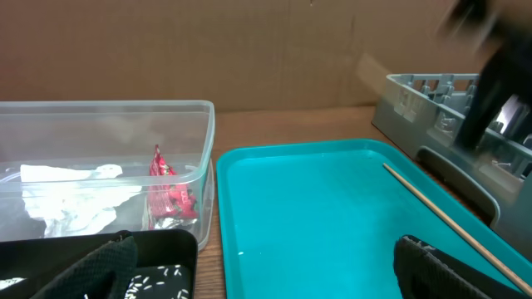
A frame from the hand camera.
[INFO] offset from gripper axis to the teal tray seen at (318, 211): right: 66 mm, down: 148 mm
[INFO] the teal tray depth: 343 mm
